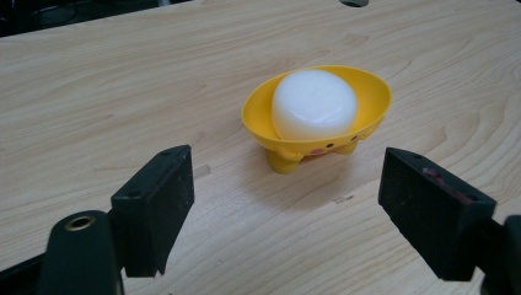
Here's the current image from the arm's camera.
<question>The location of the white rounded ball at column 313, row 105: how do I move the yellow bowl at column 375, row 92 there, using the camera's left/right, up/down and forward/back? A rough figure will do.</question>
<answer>2 inches to the left, 1 inch down, 1 inch back</answer>
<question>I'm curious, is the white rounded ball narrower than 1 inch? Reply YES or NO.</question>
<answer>NO</answer>
